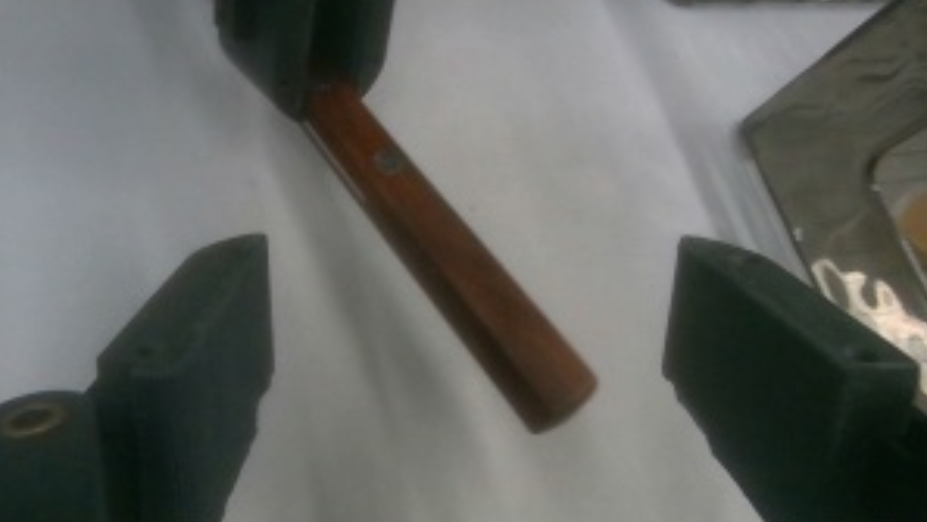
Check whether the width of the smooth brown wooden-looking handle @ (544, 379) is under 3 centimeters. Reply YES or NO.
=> YES
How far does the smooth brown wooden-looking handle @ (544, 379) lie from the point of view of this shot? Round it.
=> 12 centimeters
